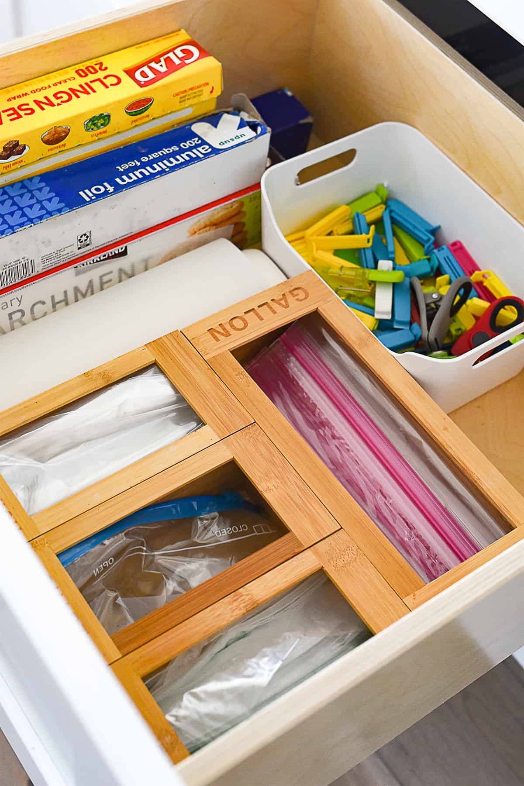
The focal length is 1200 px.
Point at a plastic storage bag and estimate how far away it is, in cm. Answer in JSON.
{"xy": [372, 448], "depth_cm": 83.8}
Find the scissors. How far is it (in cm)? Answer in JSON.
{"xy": [439, 310], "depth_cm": 90.7}
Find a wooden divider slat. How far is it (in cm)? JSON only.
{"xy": [320, 477], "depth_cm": 79.3}
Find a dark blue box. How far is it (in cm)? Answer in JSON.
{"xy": [285, 121], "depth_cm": 101.8}
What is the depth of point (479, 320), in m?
0.909
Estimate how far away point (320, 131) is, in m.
1.112
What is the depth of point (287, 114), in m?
1.024
